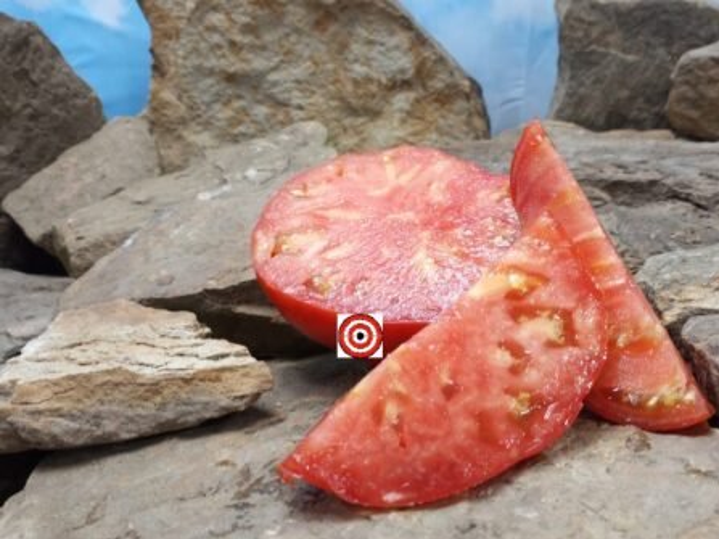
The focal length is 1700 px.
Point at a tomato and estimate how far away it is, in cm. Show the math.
Position in the image: (467, 386)
Opposite edges: (335, 493), (592, 283)
Size in pixels = √((592 - 335)² + (493 - 283)²) = 332 px
True size ≈ 9.2 cm
Depth = focal length · true size / size in pixels = 1700 · 9.2 / 332 = 47.1 cm
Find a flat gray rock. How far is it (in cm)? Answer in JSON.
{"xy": [694, 185], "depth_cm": 66.5}
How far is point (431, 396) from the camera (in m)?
0.47
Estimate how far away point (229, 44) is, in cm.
84.1
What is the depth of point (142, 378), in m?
0.51
